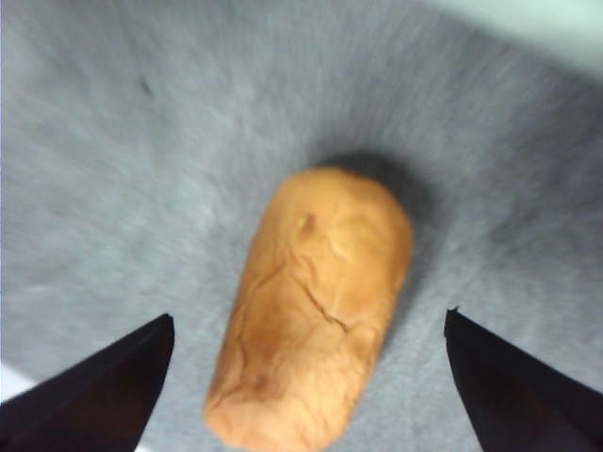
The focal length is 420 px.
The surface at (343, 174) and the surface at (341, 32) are 2.2 in apart.
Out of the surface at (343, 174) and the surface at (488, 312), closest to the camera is the surface at (343, 174).
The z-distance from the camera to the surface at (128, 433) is 3.9 in.
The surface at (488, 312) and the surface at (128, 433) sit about 4.9 in from each other.
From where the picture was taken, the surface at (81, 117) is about 6.8 in away.
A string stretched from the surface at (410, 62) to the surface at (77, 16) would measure 5.1 in.
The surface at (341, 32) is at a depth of 6.0 in.
